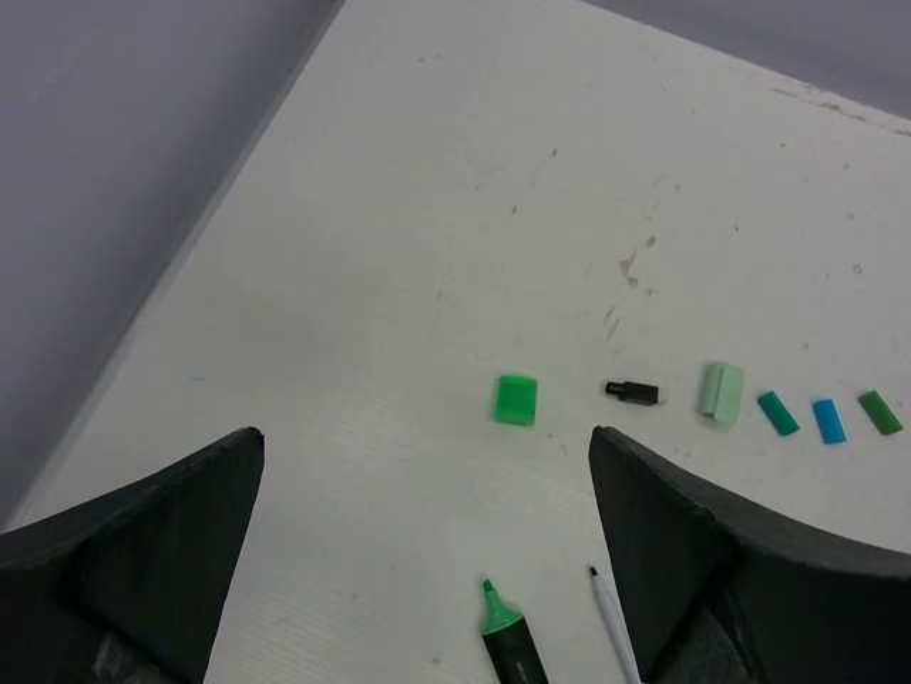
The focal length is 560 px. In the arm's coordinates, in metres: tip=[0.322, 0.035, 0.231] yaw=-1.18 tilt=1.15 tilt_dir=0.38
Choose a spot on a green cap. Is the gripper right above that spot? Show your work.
Green cap: pixel (501, 616)
Where the gripper would land: (435, 488)
Offset right in the picture ≈ 0.040 m
Offset up in the picture ≈ -0.075 m
Picture right, in the arm's axes = (cos(yaw), sin(yaw)) = (cos(-1.18), sin(-1.18)) = (0.381, -0.925)
Picture up, in the arm's axes = (-sin(yaw), cos(yaw)) = (0.925, 0.381)
Move = offset right * picture right + offset up * picture up = 0.040 * (0.381, -0.925) + (-0.075) * (0.925, 0.381) = (-0.054, -0.066) m
Target = tip + move = (0.322, 0.035) + (-0.054, -0.066) = (0.268, -0.031) m
Length of the move = sqrt((-0.054)^2 + (-0.066)^2) = 0.085 m
Lined up (within 0.02 m)? 0.085 >= 0.02, so no
